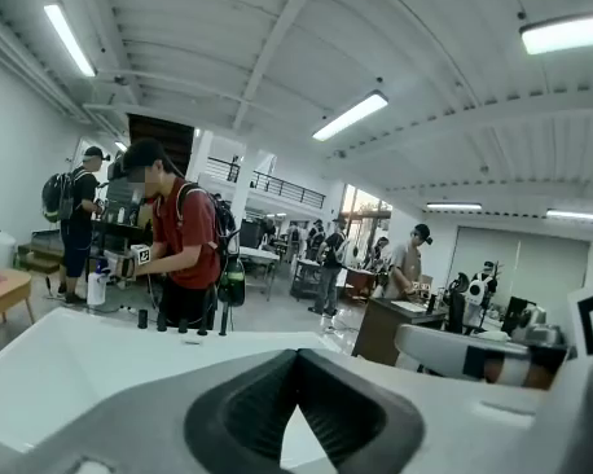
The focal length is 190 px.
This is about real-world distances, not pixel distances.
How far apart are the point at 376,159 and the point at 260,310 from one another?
302.4cm

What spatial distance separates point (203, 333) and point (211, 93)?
2.747 metres

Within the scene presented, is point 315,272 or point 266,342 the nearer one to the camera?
point 266,342

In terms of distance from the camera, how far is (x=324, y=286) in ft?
9.450

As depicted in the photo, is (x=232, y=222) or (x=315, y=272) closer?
(x=232, y=222)

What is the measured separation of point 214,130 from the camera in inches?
106.44

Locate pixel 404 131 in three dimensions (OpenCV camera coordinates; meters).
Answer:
(1.306, -1.315, 2.078)

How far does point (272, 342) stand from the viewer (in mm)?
942

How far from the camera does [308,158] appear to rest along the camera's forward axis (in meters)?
3.390

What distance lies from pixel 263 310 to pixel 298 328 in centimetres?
59.9

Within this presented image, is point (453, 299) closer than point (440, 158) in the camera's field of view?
Yes

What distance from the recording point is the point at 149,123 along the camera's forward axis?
2550 millimetres

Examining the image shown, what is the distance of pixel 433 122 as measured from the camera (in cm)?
172.2

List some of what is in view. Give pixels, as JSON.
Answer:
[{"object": "bathtub", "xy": [79, 371]}]

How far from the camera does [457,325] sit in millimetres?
1264

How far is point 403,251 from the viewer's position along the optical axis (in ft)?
6.366

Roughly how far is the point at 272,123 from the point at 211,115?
905 mm

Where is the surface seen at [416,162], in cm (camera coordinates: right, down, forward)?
(186.5, -120.2, 271.2)
